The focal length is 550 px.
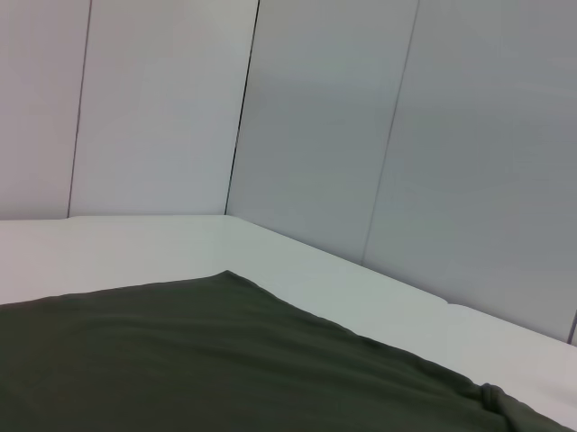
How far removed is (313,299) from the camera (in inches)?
32.37

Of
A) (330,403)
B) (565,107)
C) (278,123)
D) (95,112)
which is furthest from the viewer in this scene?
(278,123)

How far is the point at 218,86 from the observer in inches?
46.72

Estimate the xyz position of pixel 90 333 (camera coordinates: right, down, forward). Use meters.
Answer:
(-0.198, 0.118, 0.571)

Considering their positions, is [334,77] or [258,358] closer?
[258,358]

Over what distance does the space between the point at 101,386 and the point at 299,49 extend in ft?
2.801

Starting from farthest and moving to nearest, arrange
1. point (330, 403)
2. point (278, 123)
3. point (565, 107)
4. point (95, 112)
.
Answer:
point (278, 123) → point (95, 112) → point (565, 107) → point (330, 403)

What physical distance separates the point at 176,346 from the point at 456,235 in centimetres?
57.0

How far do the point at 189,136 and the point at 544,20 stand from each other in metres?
0.691

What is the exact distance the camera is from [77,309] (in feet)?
2.060

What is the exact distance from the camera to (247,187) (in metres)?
1.263

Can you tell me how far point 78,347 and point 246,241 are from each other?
22.48 inches

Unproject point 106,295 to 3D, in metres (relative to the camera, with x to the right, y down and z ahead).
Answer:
(-0.217, 0.094, 0.684)

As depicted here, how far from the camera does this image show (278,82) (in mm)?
1185

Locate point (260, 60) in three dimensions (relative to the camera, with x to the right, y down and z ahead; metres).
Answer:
(-0.049, -0.351, 1.212)

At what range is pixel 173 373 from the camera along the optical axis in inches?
20.58

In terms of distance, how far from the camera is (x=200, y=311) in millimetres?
685

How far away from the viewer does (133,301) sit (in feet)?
2.229

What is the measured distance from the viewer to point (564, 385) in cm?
67.3

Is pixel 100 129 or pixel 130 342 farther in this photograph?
pixel 100 129

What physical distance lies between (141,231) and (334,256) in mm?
380

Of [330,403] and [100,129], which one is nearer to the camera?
[330,403]

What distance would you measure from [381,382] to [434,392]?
5.6 cm
